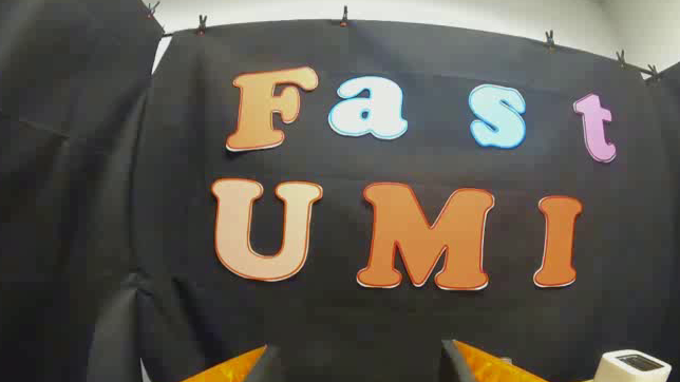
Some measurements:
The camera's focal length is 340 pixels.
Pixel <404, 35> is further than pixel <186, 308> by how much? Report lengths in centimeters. ~16.0 centimeters.
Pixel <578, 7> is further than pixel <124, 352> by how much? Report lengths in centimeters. ~89.5 centimeters.
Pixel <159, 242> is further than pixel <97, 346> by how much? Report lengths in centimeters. ~29.7 centimeters.
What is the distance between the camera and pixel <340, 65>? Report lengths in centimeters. ~102.6 centimeters.
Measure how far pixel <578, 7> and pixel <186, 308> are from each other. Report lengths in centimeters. ~290.1 centimeters.
